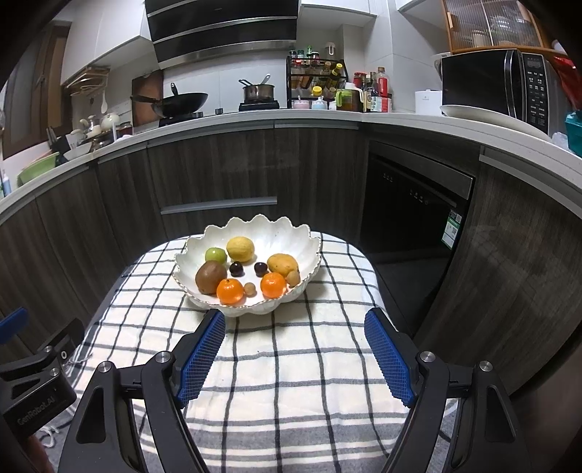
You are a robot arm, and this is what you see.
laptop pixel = No laptop in view
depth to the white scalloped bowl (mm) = 527
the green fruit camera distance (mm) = 437
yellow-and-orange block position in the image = Yellow-and-orange block not found
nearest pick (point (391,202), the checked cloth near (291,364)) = checked cloth near (291,364)
